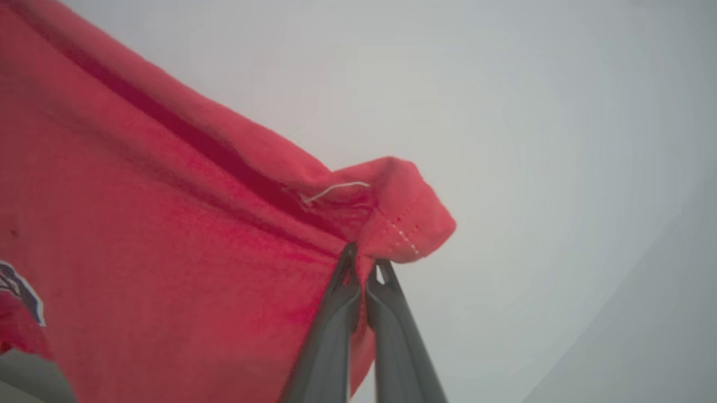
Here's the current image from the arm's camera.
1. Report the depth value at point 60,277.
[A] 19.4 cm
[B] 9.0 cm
[A] 19.4 cm
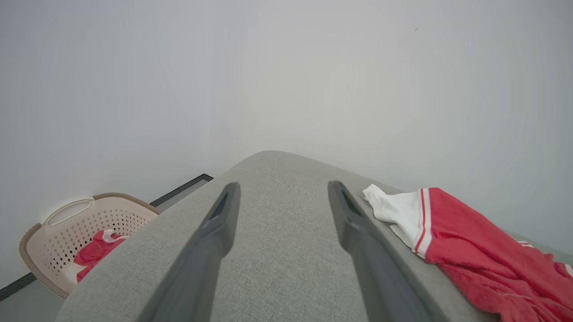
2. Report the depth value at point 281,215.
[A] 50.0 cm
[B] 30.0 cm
[B] 30.0 cm
